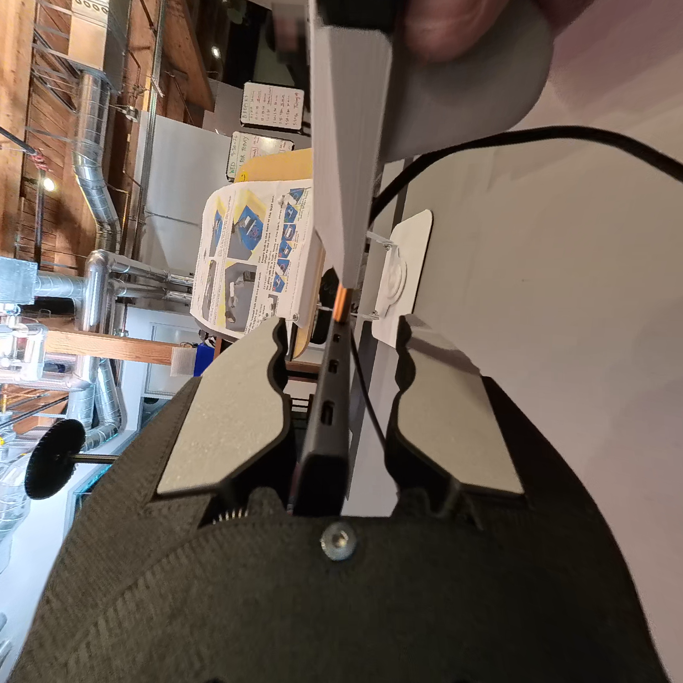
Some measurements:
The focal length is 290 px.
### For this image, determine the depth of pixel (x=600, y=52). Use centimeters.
22.4 cm

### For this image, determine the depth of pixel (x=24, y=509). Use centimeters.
239.3 cm

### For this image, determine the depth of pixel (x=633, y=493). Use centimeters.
16.5 cm

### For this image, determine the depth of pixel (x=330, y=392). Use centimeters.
7.9 cm

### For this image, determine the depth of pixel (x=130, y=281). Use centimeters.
348.0 cm

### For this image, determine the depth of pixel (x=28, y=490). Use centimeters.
139.6 cm

